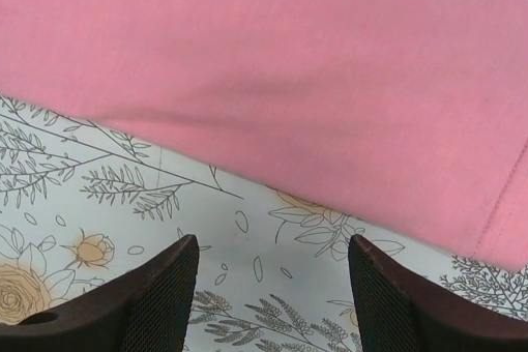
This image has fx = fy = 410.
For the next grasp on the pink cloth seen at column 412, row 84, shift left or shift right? right
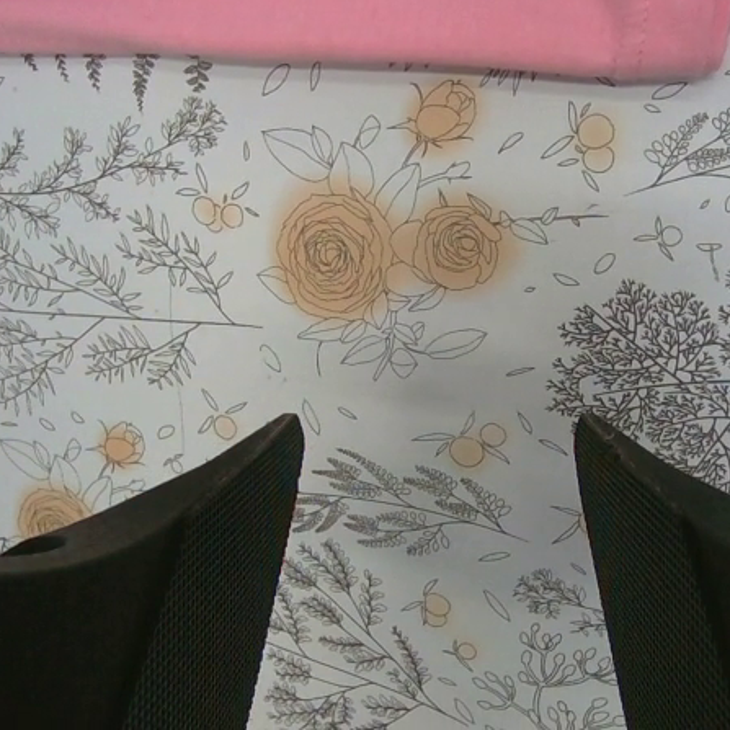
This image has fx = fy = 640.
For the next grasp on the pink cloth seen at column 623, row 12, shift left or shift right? right
